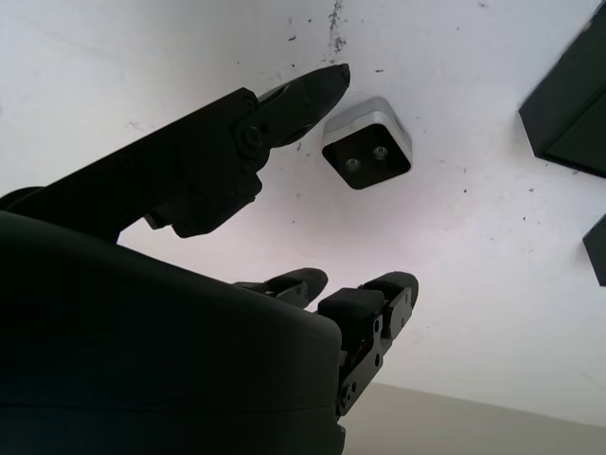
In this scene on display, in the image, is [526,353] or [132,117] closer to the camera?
[132,117]

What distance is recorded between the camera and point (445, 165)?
0.233m

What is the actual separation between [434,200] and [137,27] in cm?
20.8

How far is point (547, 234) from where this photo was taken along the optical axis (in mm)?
271

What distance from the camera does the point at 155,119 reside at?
242mm

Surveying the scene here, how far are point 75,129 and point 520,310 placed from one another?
418mm

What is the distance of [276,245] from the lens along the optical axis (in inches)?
13.34

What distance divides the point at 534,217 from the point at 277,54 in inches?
8.00

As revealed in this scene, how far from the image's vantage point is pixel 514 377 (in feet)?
1.737

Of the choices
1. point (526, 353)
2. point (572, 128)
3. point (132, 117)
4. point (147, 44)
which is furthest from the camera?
point (526, 353)

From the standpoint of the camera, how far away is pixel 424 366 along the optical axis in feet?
1.772

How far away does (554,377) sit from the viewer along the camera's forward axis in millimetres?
508

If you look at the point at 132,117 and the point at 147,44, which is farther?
the point at 132,117

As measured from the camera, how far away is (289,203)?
0.947 ft

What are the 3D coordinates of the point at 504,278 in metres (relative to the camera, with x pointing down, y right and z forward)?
(0.044, 0.170, 0.325)

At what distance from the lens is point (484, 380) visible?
21.87 inches

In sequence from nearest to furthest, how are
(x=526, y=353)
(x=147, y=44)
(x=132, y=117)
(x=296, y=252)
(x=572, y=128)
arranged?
(x=572, y=128) < (x=147, y=44) < (x=132, y=117) < (x=296, y=252) < (x=526, y=353)

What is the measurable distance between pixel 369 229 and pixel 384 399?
1.594ft

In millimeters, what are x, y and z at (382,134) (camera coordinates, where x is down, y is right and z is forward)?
(-50, 38, 197)

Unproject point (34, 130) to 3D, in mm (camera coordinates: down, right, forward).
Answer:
(-71, -201, 268)

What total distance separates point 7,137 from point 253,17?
0.742 feet

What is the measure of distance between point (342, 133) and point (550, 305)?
11.32 inches

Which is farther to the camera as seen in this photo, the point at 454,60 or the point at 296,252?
the point at 296,252
